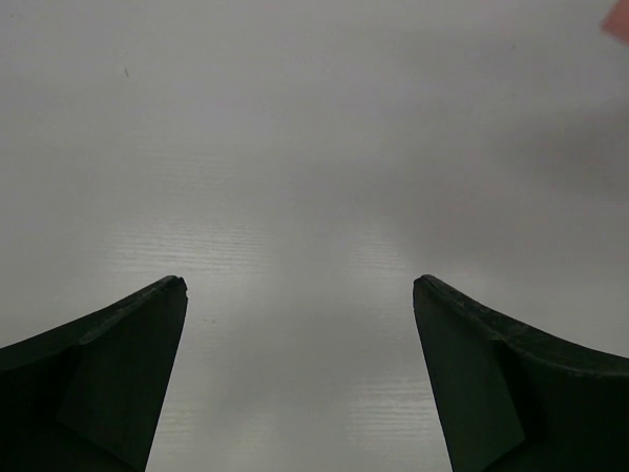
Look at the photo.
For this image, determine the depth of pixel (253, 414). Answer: 0.33 meters
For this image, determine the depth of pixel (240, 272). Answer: 0.34 meters
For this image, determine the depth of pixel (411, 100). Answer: 0.38 meters
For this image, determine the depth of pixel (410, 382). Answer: 0.34 meters
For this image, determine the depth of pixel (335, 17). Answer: 0.38 meters
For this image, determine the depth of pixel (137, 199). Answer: 0.34 meters
